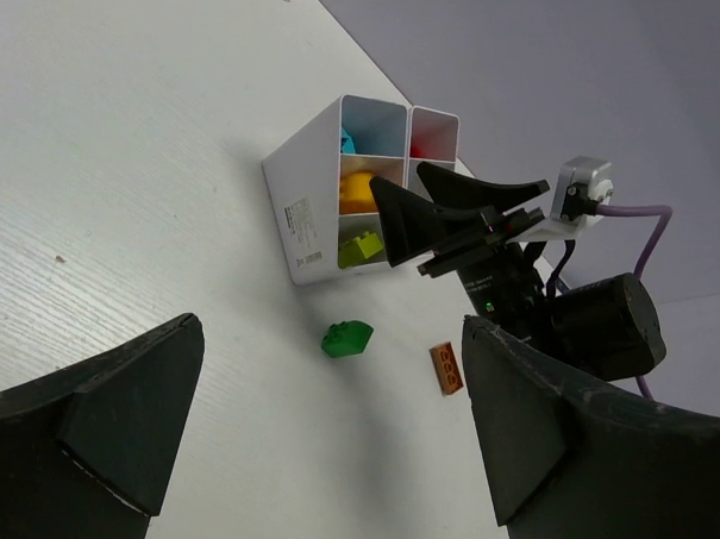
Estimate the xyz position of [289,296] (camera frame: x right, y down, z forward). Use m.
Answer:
(-0.072, 0.028, 0.479)

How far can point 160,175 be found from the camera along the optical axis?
41.3cm

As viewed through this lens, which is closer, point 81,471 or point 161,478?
point 81,471

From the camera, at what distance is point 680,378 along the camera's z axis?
0.85 m

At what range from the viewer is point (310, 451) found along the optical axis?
450 millimetres

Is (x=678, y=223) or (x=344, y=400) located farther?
(x=678, y=223)

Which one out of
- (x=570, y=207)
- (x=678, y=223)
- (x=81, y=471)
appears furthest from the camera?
(x=678, y=223)

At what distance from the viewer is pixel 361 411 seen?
508 millimetres

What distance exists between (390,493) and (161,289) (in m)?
0.33

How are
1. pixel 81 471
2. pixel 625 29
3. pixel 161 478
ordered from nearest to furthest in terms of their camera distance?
pixel 81 471 < pixel 161 478 < pixel 625 29

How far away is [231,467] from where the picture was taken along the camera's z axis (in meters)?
0.39

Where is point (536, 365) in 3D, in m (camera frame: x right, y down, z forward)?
(0.037, 0.020, 0.099)

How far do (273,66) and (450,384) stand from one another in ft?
1.48

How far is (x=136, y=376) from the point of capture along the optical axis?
10.2 centimetres

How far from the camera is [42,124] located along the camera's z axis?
0.35 meters

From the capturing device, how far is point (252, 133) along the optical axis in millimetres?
497

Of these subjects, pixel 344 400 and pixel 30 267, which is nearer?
pixel 30 267

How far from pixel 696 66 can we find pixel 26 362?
0.77 metres

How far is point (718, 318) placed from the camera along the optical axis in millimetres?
863

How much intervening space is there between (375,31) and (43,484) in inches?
27.30

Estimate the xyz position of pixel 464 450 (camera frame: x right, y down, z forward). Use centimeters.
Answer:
(13.8, 23.8, 61.4)

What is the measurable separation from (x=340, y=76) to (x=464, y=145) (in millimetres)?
252
